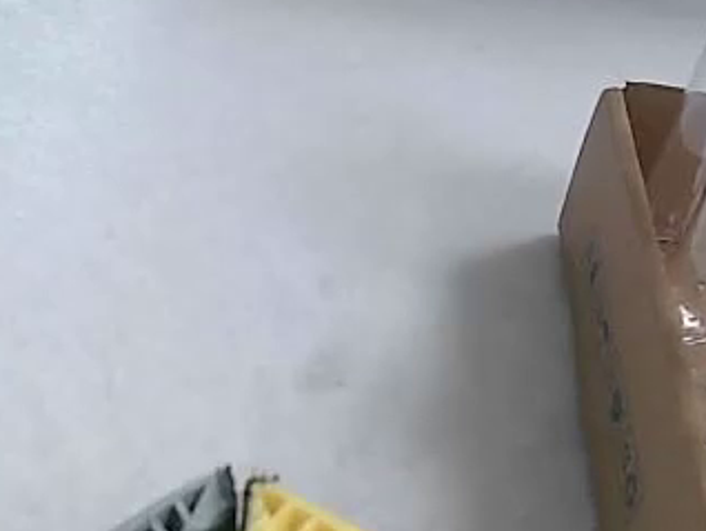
From the viewpoint of this photo, the box at x=620, y=403 is 23.0 cm away.
Pixel x=285, y=529 sits 12.0 cm from the camera.
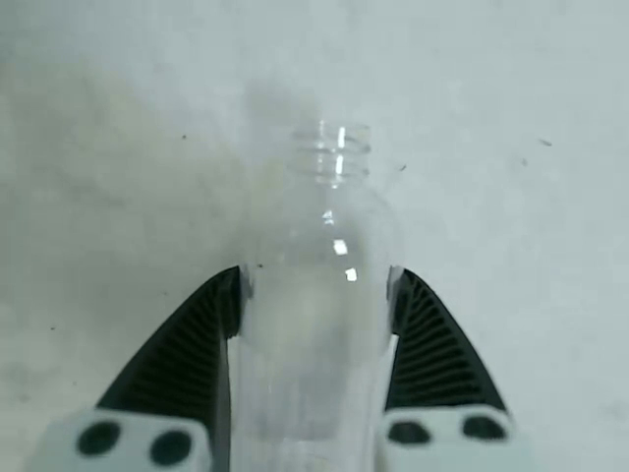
From the viewpoint of this photo, pixel x=402, y=142 is 13.1 cm away.
Pixel x=71, y=373 sits 15.0 cm from the camera.
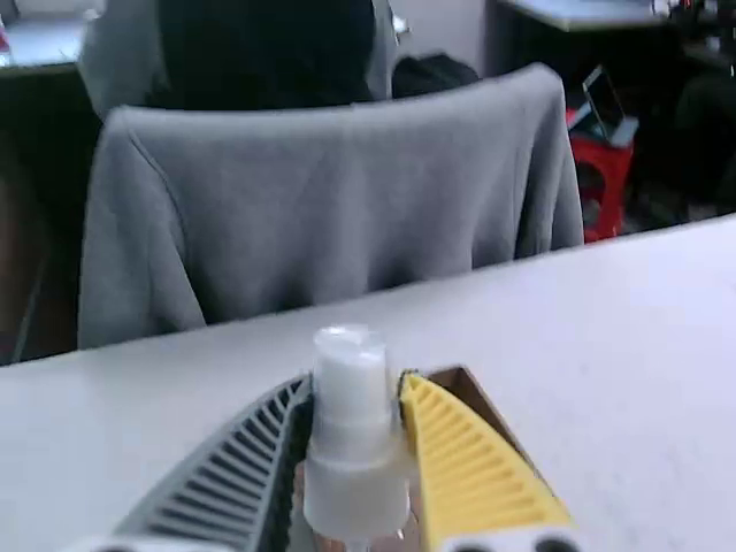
From the viewpoint of this photo, the grey jacket at x=335, y=207 is 51.0 cm away.
Pixel x=534, y=30 sits 208.6 cm from the camera.
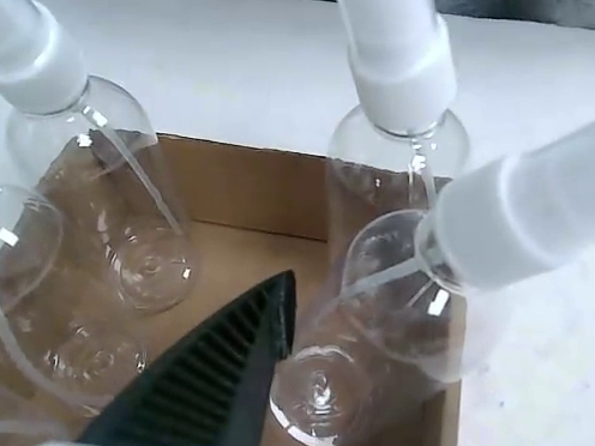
From the viewpoint of this photo, pixel x=482, y=48 is 33.0 cm away.
Pixel x=582, y=324 sits 21.5 cm from the camera.
